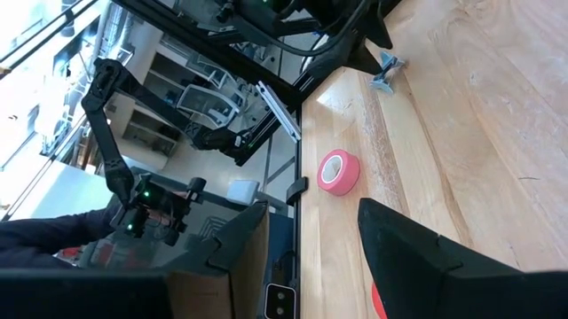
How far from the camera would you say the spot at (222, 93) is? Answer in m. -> 3.67 m
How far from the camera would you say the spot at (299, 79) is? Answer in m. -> 0.65 m
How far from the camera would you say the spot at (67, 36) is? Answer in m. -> 3.51 m
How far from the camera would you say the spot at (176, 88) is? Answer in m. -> 4.12 m
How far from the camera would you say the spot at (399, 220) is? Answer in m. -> 0.08 m
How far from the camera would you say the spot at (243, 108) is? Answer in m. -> 3.72 m
